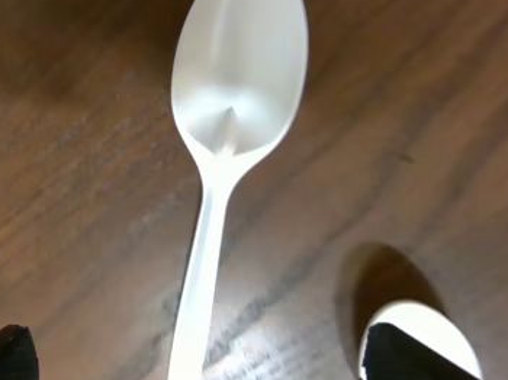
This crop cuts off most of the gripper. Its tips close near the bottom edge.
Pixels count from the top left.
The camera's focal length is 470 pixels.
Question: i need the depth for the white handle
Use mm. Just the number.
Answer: 166

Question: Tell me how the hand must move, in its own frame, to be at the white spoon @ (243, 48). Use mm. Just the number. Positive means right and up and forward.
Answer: 14, 52, 68

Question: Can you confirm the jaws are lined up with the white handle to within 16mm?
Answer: no

